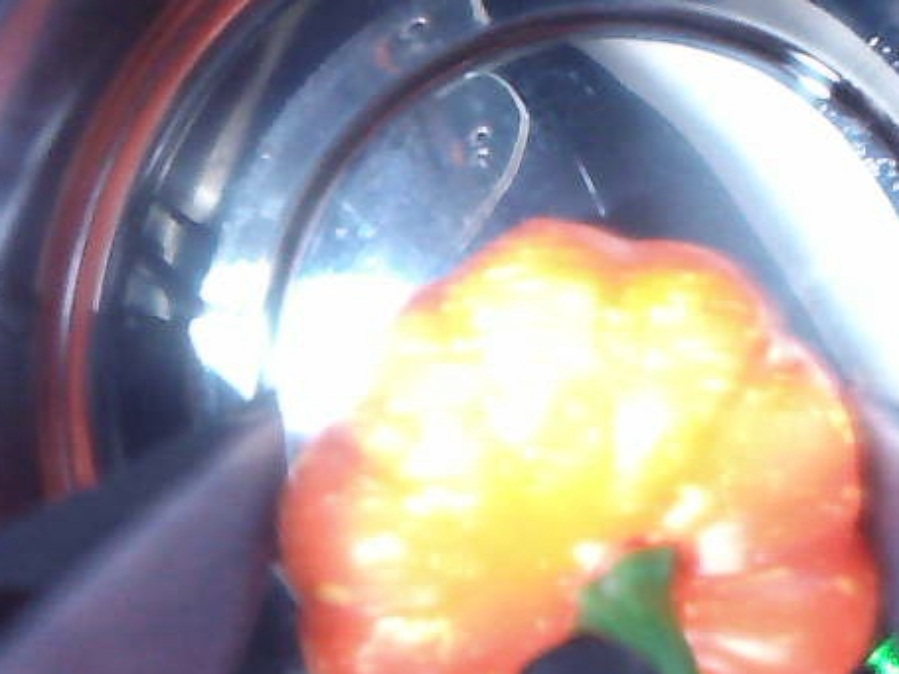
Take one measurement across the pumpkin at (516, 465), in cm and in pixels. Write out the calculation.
Real size ≈ 6.4 cm
Opposite edges: (295, 465), (860, 465)
Size in pixels = 860 - 295 = 565 px
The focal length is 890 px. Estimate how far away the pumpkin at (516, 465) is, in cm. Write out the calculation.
Depth = focal length × real size / size in pixels = 890 × 6.4 / 565 = 10.1 cm
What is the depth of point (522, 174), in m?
0.17
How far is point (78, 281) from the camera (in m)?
0.14
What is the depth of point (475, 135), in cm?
17.1
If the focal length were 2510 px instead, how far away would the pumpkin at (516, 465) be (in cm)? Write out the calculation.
Depth = focal length × real size / size in pixels = 2510 × 6.4 / 565 = 28.4 cm
